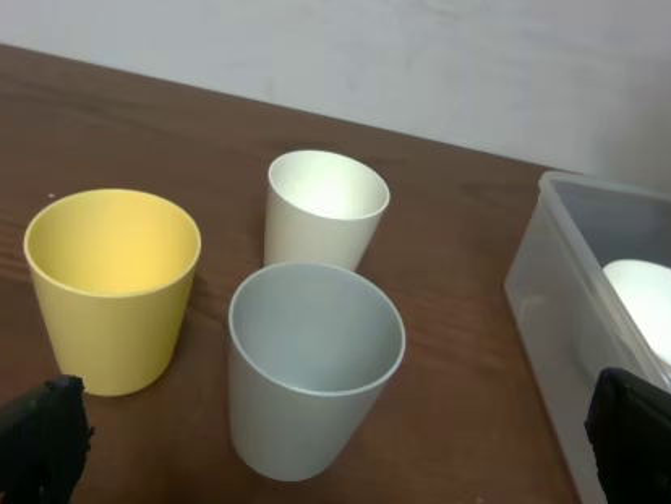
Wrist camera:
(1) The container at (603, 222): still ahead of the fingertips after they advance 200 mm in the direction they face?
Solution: Yes
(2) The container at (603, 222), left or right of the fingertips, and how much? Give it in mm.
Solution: Something like 200 mm right.
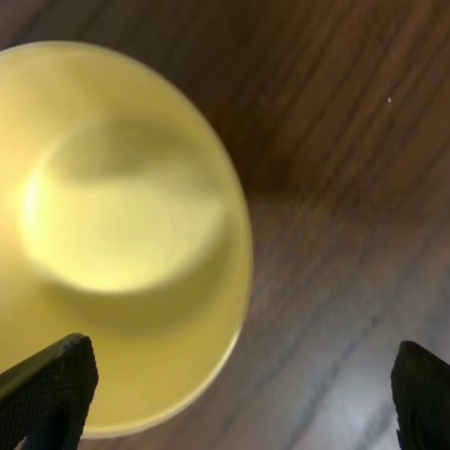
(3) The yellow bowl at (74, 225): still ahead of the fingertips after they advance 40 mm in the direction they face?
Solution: Yes
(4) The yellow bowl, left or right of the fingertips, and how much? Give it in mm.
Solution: Something like 69 mm left.
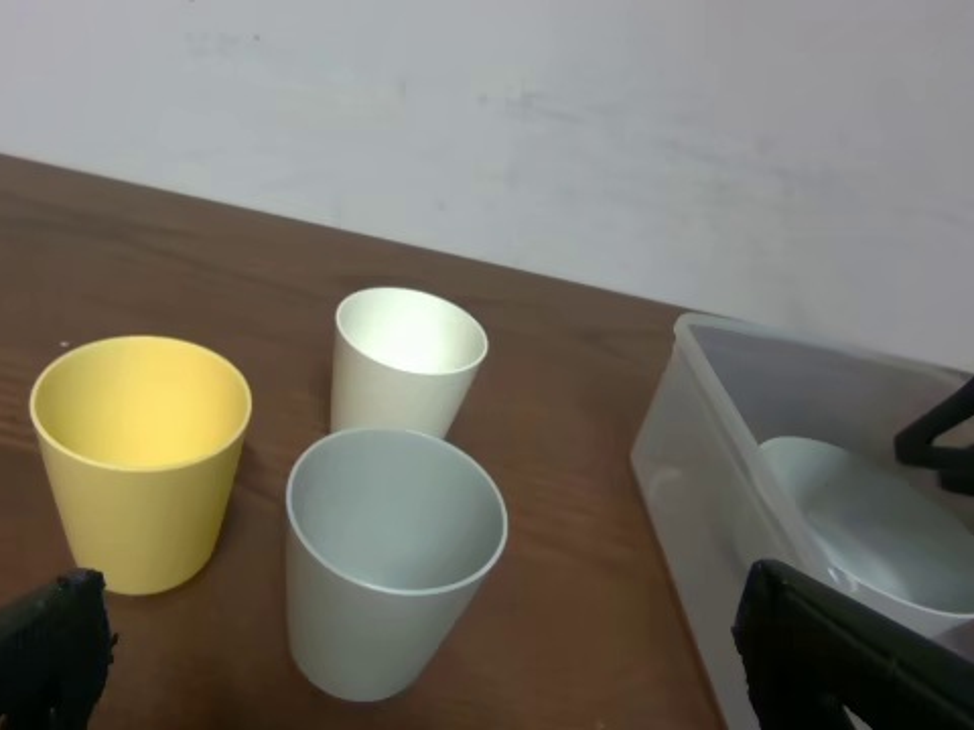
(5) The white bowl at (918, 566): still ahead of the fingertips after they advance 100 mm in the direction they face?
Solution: Yes
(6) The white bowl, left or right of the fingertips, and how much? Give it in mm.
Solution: Something like 265 mm right.
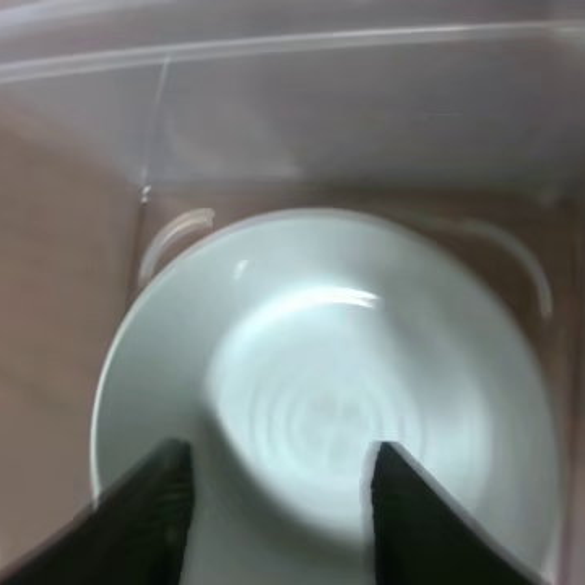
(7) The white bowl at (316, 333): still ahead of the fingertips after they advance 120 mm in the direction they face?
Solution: No
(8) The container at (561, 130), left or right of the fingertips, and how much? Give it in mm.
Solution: Something like 85 mm right.
